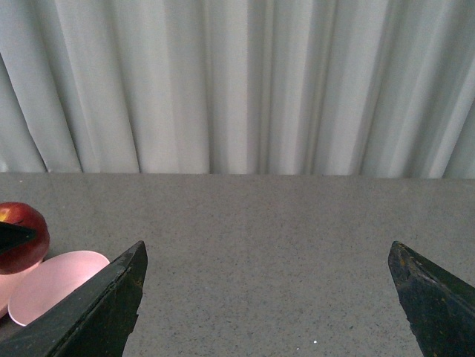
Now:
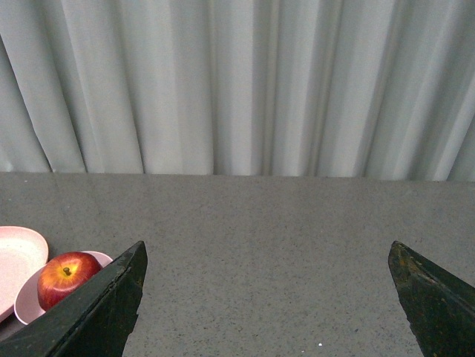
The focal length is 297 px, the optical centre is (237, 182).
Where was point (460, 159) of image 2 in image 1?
[455, 156]
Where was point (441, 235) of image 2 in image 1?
[436, 232]
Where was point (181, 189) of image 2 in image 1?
[177, 188]
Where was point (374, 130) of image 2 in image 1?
[369, 128]
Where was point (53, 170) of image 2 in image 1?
[49, 170]
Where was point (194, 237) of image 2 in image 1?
[189, 236]
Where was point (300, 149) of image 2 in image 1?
[295, 148]
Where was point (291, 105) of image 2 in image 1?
[286, 104]
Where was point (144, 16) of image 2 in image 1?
[138, 15]
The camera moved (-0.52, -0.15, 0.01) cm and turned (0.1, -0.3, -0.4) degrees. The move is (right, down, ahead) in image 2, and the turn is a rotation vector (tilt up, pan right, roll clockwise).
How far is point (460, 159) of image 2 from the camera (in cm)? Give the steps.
Match in image 1: (455, 156)
Lens distortion: small
Corrected for the turn = (455, 156) rotated by (-0.1, 0.3, 0.4) degrees = (458, 158)
Shift in x = 458 - 460 = -2 px, too small to triangulate
Estimated depth ≈ 71.8 cm
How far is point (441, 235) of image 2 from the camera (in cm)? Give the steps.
Match in image 1: (436, 232)
Lens distortion: small
Corrected for the turn = (436, 232) rotated by (-0.1, 0.3, 0.4) degrees = (438, 234)
Shift in x = 438 - 441 = -3 px, too small to triangulate
Estimated depth ≈ 54.8 cm
